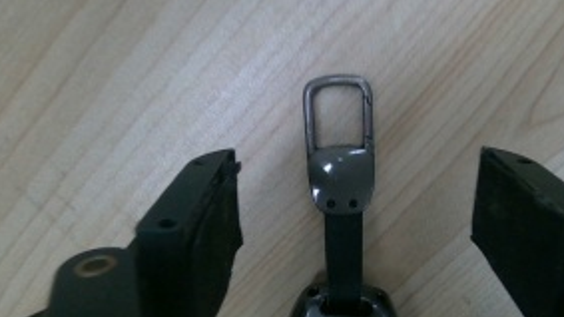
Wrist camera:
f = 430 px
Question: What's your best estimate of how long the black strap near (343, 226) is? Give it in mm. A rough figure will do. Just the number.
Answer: 30

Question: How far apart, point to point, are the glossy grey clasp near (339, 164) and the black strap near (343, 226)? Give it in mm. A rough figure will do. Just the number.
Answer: 20

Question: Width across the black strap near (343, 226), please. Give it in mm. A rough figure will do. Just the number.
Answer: 11

